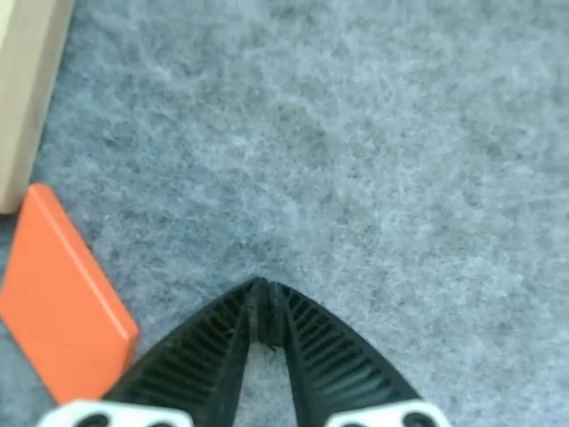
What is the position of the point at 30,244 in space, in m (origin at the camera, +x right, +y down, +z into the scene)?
(-0.078, 0.009, 0.118)

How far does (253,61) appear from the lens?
0.440ft

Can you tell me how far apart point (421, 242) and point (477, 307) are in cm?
3.2

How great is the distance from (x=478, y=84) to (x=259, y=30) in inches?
3.04

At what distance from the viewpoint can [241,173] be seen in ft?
0.449

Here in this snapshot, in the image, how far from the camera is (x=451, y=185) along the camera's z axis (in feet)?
0.464

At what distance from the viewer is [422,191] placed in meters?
0.141

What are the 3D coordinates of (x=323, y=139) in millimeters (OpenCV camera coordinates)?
(9, -26, 138)

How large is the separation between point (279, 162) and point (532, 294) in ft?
0.339

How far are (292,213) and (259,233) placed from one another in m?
0.014

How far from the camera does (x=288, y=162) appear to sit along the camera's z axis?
0.450 feet

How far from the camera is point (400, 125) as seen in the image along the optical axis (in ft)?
0.455

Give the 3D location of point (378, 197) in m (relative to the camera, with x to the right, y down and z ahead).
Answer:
(0.029, -0.006, 0.140)

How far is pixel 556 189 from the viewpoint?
0.473ft

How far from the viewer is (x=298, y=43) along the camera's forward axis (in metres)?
0.135

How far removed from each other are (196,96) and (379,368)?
10.0 cm

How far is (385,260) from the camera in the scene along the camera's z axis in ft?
0.466
